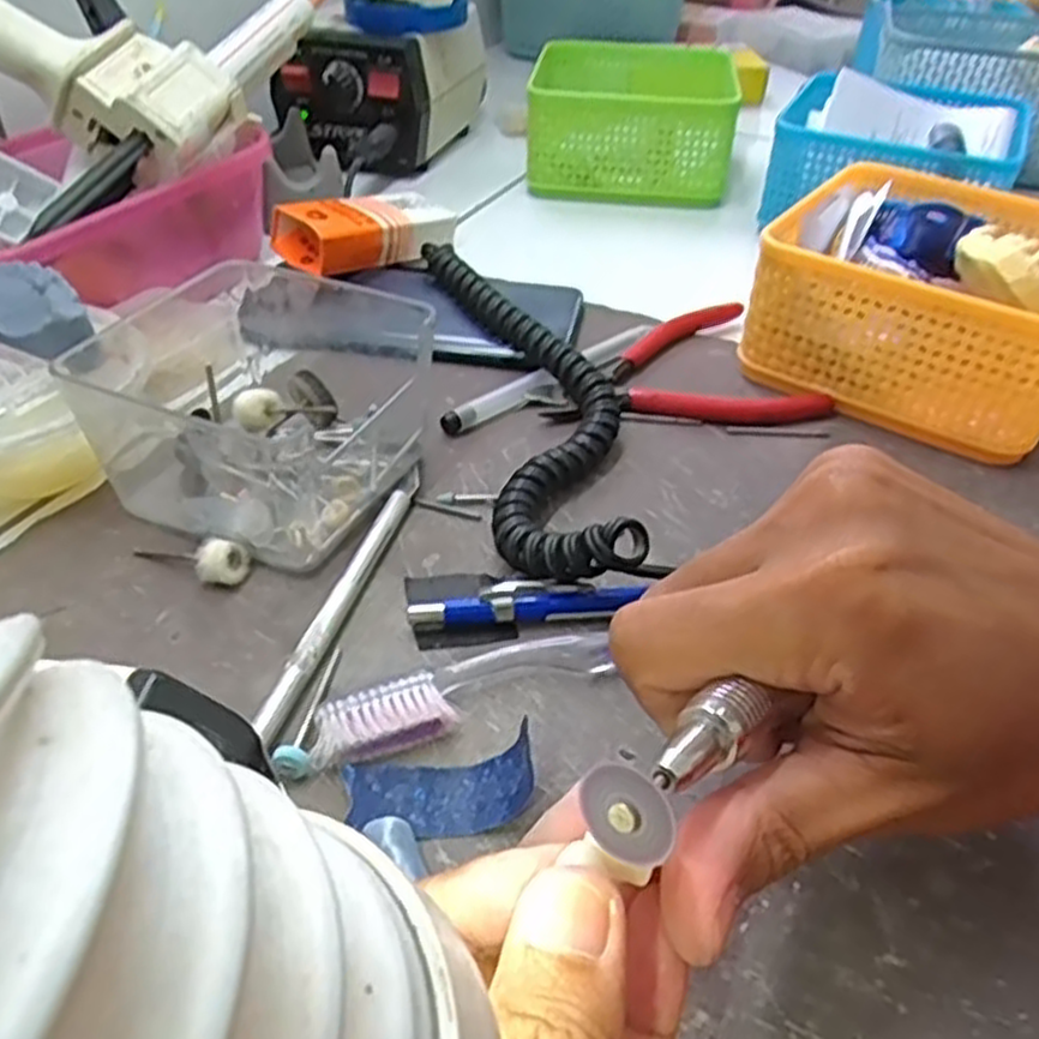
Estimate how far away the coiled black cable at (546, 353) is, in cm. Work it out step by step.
Opposite edges: (449, 244), (534, 578)
Physical span ≈ 14.1 cm
Span in pixels = √((534 − 449)² + (578 − 244)²) = 345 px
Focal length ≈ 890 px
Depth = focal length × physical span ÷ span in pixels = 890 × 14.1 ÷ 345 = 36.4 cm
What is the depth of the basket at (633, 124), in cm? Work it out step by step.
Opposite edges: (527, 123), (737, 123)
Physical span ≈ 14.0 cm
Span in pixels = 737 − 527 = 210 px
Depth = focal length × physical span ÷ span in pixels = 890 × 14.0 ÷ 210 = 59.3 cm
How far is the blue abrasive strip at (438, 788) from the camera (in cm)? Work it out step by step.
Opposite edges: (346, 821), (534, 768)
Physical span ≈ 5.2 cm
Span in pixels = √((534 − 346)² + (821 − 768)²) = 195 px
Depth = focal length × physical span ÷ span in pixels = 890 × 5.2 ÷ 195 = 23.7 cm
